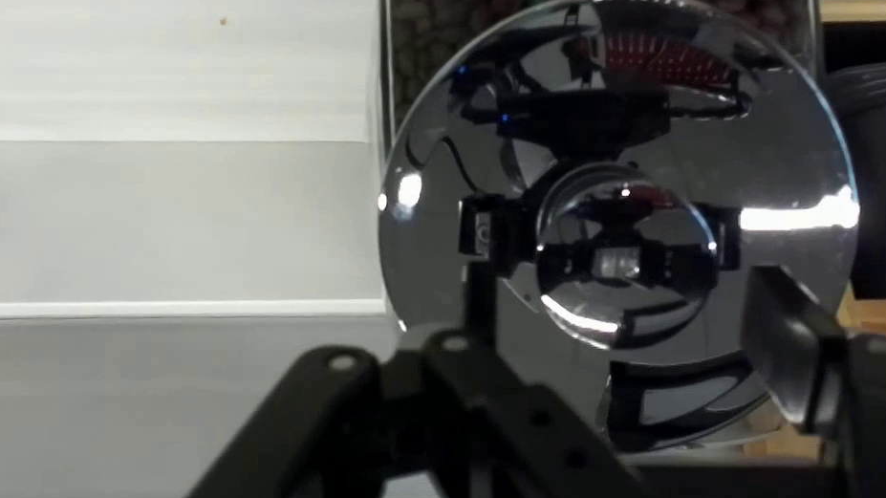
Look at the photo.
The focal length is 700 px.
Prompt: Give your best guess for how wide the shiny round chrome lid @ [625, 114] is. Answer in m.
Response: about 0.122 m

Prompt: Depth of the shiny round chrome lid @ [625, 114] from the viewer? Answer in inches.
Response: about 7.1 in

